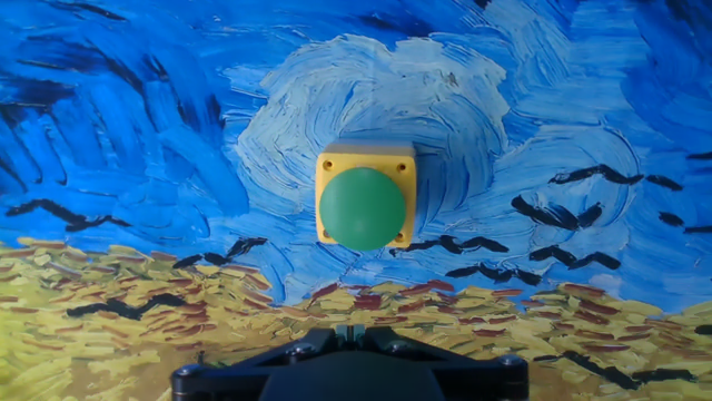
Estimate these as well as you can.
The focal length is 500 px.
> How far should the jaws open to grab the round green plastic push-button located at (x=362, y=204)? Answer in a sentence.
The span of the round green plastic push-button located at (x=362, y=204) from edge to edge is 5.9 cm.
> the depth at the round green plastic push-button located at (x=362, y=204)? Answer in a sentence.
The round green plastic push-button located at (x=362, y=204) lies at roughly 34.2 cm from the camera.
